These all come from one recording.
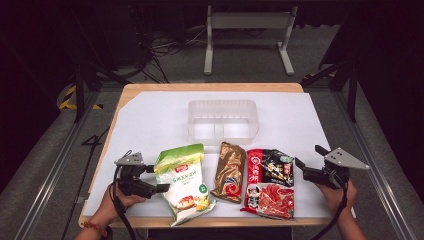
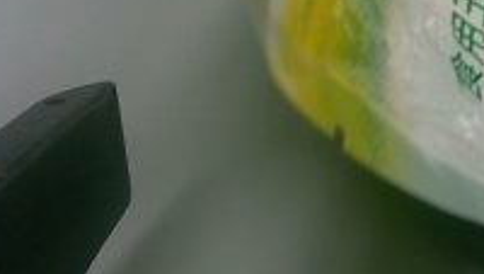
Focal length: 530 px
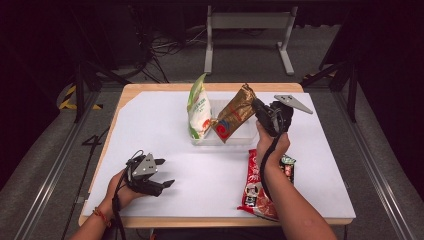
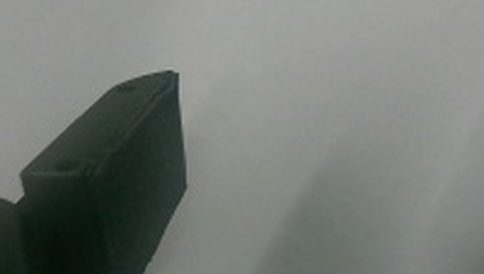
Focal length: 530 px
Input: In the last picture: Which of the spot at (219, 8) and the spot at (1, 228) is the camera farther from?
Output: Probably the spot at (219, 8).
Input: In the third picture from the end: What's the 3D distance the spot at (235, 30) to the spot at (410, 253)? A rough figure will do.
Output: Best guess: 0.08 m.
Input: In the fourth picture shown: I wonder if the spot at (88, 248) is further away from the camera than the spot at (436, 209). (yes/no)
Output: No.
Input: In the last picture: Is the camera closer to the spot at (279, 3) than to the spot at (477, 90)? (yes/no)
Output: No.
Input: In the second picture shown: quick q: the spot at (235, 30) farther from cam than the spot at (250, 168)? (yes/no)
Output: Yes.
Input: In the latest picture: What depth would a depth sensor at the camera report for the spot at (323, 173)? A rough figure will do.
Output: That's 0.13 m.
